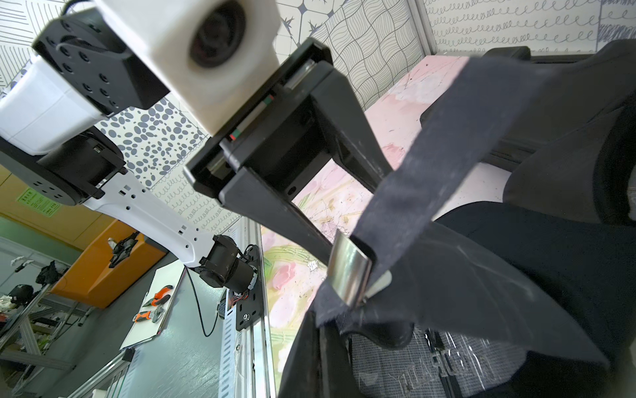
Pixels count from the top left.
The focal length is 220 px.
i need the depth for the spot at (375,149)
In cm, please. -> 10.8
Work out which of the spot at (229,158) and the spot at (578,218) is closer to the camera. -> spot at (229,158)
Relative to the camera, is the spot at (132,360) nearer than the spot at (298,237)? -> no
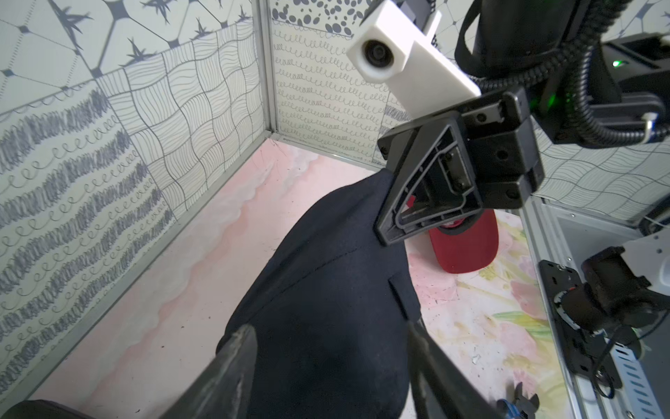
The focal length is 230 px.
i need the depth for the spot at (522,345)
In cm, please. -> 39.3
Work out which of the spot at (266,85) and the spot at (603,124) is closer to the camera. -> spot at (603,124)
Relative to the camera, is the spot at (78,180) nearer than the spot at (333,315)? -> no
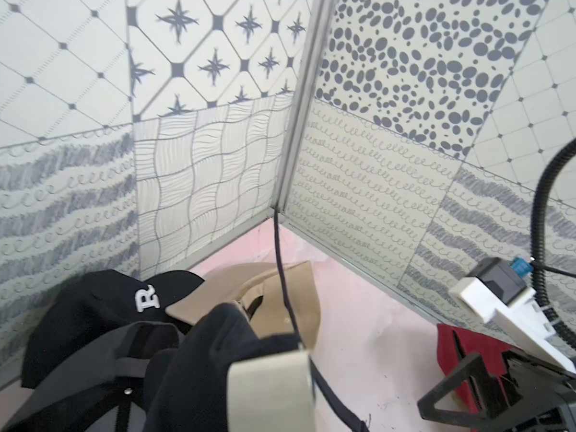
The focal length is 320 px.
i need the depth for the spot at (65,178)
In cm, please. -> 36.6
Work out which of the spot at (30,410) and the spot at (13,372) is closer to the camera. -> spot at (30,410)
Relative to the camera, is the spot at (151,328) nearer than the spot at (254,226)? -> yes
